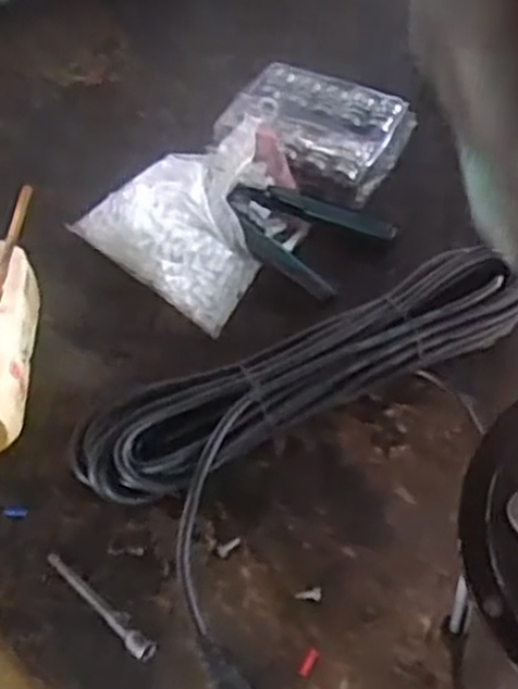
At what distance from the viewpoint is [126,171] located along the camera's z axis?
84.8cm

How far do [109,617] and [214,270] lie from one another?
28.6 centimetres

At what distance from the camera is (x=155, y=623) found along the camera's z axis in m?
0.57

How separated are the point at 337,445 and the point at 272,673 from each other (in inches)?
6.70

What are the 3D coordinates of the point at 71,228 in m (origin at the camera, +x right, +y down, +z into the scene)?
(-0.171, -0.106, 0.779)

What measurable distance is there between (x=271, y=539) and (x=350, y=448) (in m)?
0.10

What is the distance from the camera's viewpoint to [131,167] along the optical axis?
847 mm

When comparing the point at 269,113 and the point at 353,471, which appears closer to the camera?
the point at 353,471

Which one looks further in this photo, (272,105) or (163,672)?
(272,105)

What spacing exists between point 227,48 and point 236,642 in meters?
0.70

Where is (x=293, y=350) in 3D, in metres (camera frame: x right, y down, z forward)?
(0.025, 0.004, 0.628)

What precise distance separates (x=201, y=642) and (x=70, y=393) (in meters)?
0.23

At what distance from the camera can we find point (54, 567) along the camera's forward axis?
1.932ft

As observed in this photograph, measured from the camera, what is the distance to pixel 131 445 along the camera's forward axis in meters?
0.59

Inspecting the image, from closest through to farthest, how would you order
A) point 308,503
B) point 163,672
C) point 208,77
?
point 163,672, point 308,503, point 208,77

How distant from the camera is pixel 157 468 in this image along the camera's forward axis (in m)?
0.59

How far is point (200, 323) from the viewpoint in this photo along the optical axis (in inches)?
28.09

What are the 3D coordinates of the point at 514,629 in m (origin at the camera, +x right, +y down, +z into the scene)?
(0.087, 0.097, 0.294)

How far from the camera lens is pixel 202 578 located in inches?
22.80

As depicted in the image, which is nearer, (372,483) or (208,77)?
(372,483)

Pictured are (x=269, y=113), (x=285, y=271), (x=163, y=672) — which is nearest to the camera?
(x=163, y=672)

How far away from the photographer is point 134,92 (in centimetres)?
92.3

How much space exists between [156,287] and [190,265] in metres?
0.04
